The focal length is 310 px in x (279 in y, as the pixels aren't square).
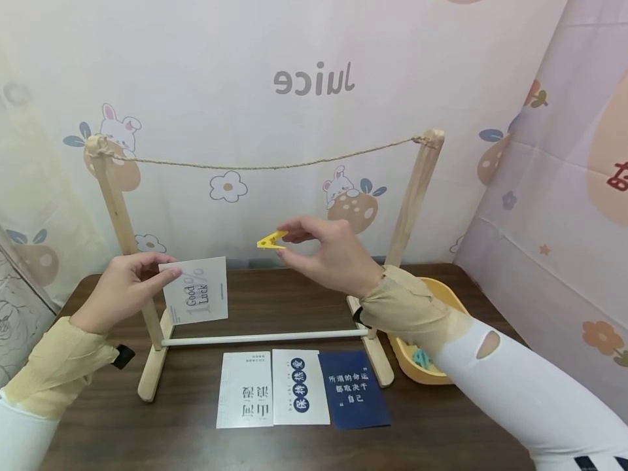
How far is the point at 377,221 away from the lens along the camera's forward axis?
31.61 inches

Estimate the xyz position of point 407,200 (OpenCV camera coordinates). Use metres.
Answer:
(0.128, -0.054, 0.446)

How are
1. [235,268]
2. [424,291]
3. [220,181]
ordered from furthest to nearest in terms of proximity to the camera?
[235,268]
[220,181]
[424,291]

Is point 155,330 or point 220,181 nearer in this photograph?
point 155,330

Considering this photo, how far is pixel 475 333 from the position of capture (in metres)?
0.336

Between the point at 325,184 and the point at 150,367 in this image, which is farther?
the point at 325,184

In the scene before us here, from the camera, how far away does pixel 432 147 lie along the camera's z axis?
0.382 metres

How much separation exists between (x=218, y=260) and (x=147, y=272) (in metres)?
0.106

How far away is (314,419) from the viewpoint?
50.6 cm

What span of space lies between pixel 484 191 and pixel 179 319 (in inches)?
27.24

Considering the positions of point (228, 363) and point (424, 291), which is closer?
point (424, 291)

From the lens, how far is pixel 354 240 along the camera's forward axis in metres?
0.358

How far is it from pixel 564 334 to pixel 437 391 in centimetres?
25.8

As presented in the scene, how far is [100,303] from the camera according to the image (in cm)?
33.0

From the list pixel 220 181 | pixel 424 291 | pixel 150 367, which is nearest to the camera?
pixel 424 291

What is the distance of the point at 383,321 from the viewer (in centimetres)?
34.9

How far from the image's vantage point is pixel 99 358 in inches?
12.71

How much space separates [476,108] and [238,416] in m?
0.781

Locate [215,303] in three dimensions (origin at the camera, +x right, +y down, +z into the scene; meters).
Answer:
(-0.157, 0.121, 0.469)

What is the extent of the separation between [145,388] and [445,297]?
2.004 ft

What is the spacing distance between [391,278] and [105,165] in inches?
14.21

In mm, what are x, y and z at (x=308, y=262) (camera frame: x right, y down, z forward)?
(-7, 36, 358)

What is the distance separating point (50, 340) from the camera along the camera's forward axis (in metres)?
0.301
